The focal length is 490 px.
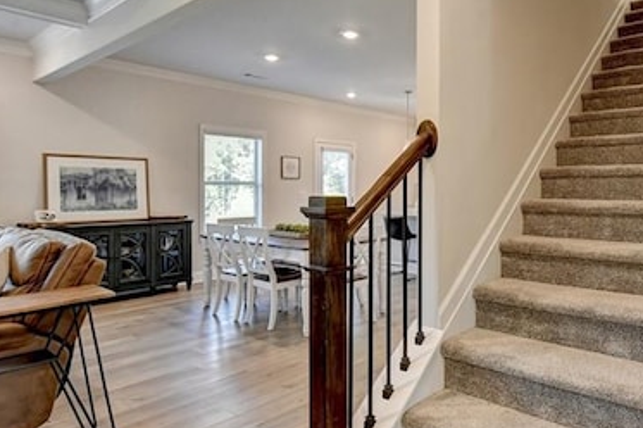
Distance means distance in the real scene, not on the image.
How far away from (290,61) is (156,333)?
3025mm

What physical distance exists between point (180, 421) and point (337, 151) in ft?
19.3

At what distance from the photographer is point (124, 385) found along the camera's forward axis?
10.6 feet

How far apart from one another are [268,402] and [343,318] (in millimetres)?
1575

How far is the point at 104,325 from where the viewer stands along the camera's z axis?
462 cm

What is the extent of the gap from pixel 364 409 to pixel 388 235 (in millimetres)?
669

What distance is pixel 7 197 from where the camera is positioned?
5.30 m

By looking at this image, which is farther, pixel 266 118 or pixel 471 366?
pixel 266 118

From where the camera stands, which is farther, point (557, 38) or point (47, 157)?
point (47, 157)

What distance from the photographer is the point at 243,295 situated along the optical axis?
4.54 metres

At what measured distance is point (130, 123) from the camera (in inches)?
235

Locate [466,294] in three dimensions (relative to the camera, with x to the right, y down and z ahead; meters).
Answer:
(0.61, 0.33, 2.00)

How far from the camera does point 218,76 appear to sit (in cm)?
635

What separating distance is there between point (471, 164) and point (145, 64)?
4925 mm

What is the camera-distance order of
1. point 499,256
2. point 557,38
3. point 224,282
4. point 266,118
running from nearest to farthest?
point 499,256, point 557,38, point 224,282, point 266,118

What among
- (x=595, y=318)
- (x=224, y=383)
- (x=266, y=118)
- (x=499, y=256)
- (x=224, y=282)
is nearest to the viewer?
(x=595, y=318)

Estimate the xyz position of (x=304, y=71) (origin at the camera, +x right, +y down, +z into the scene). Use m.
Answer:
(-0.17, -1.72, 5.89)

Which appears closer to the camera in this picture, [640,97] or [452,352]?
[452,352]

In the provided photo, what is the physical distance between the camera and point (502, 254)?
2.19 metres

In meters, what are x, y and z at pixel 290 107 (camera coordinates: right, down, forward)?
(-0.41, -1.59, 7.39)

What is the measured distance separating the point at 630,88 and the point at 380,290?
303 centimetres

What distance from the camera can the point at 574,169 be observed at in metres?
2.39

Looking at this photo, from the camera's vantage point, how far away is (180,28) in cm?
445
